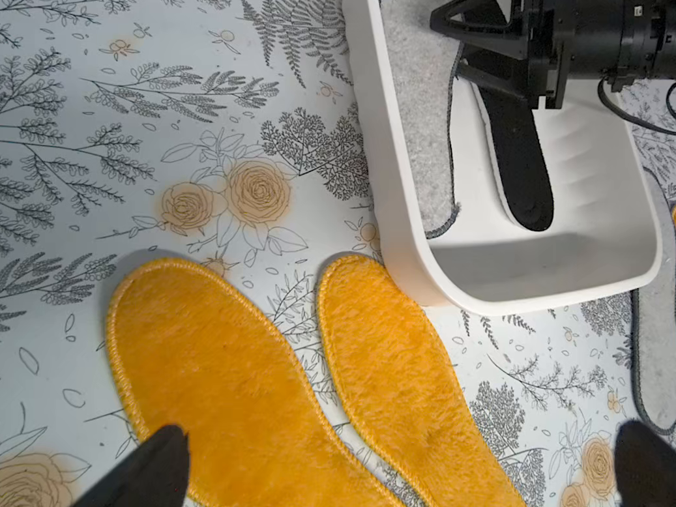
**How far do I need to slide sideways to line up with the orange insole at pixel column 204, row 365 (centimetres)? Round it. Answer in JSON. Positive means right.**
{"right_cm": -10}

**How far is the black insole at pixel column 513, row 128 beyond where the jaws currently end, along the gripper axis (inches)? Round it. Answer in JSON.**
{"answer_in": 12}

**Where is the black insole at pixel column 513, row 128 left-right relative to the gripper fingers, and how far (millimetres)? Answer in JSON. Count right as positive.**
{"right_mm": 106}

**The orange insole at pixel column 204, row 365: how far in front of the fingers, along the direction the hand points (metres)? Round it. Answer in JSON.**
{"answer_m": 0.10}

